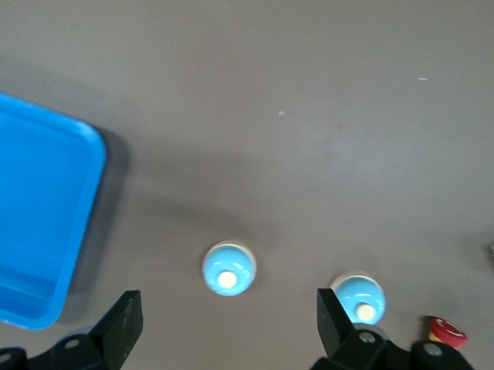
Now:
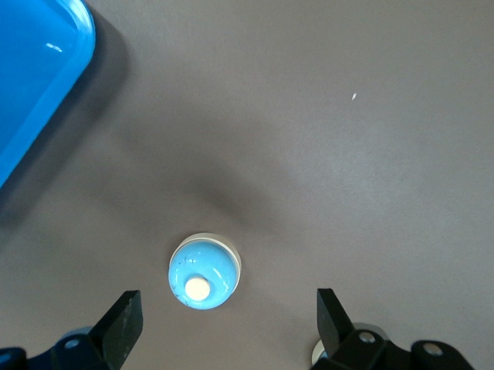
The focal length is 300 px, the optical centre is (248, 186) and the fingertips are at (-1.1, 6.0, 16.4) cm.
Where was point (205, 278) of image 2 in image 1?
[231, 271]
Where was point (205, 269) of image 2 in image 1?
[228, 265]
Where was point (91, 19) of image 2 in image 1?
[98, 134]
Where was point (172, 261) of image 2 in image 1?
[204, 267]
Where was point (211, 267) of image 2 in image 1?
[232, 262]
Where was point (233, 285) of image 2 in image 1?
[252, 270]
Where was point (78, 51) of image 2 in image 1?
[96, 156]
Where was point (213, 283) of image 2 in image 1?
[237, 273]
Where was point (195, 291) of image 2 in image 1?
[226, 282]
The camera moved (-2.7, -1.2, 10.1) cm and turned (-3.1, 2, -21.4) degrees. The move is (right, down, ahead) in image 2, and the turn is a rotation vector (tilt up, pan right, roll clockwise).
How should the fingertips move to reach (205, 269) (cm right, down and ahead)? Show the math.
In image 1: (228, 265)
Lens distortion: small
Corrected for the turn = (228, 265) rotated by (3.1, -2, 21.4) degrees = (194, 234)
Shift in y = 234 - 269 = -35 px
Pixels from centre = 234 - 186 = 48 px
Depth = (focal length × move down - pixels from centre × move ahead) / shift = (300 × (-1.2) - 48 × 10.1) / (-35) = (-360 - 484.8) / (-35) = -844.8 / (-35) = 24.1 cm
Right of the camera = (x - centre x) × depth / focal length = (205 - 248) × 24.1 / 300 = -3.5 cm
Down from the camera = (y - centre y) × depth / focal length = (269 - 186) × 24.1 / 300 = 6.7 cm
Offset = (right, down, depth) - fingertips = (-3.5, 6.7, 24.1) - (-1.1, 6.0, 16.4) = (-2.4, 0.7, 7.7) cm
Is that point where the fingertips would close? no
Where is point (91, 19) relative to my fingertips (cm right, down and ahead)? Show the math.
In image 1: (98, 134)
Lens distortion: small
Corrected for the turn = (98, 134) rotated by (3.1, -2, 21.4) degrees = (116, 61)
Shift in y = 61 - 19 = 42 px
Pixels from centre = 61 - 186 = -125 px
Depth = (focal length × move down - pixels from centre × move ahead) / shift = (300 × (-1.2) - (-125) × 10.1) / 42 = (-360 - (-1262.5)) / 42 = 902.5 / 42 = 21.5 cm
Right of the camera ≈ -11.5 cm
Down from the camera ≈ -12.2 cm
Offset = (right, down, depth) - fingertips = (-11.5, -12.2, 21.5) - (-1.1, 6.0, 16.4) = (-10.4, -18.2, 5.1) cm
Is that point where the fingertips would close? no
